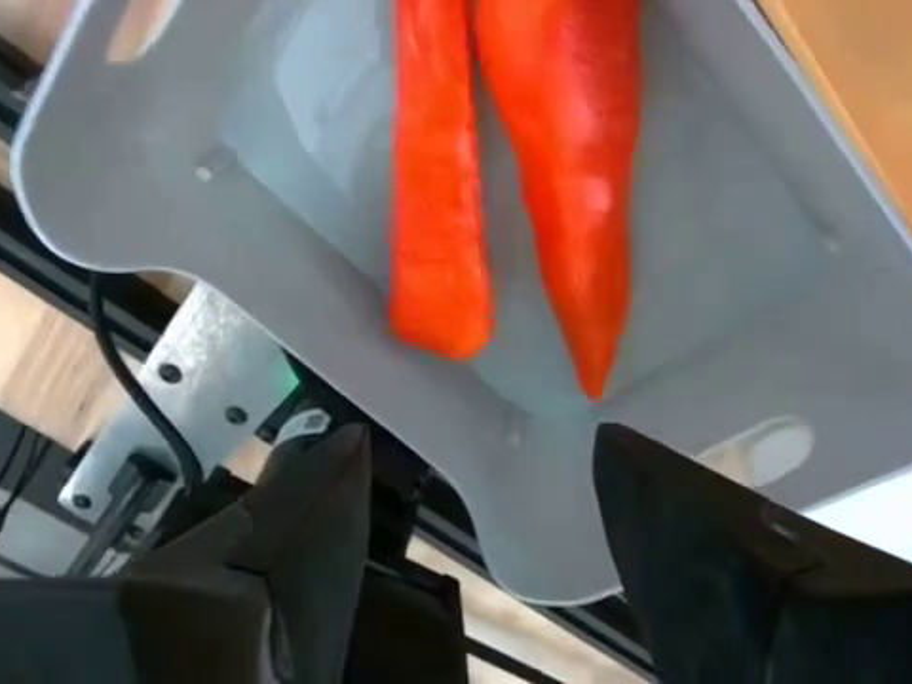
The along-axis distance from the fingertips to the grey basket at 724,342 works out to 0.108 meters.
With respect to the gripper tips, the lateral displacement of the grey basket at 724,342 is 0.095 meters right.
